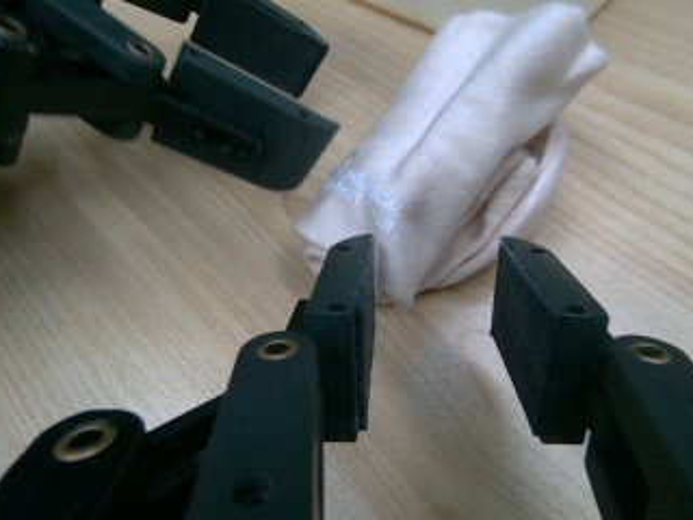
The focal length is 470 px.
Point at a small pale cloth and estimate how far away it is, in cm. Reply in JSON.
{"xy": [440, 185], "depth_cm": 9.7}
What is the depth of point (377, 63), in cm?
19.1
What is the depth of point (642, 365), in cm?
6.2
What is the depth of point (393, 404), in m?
0.117
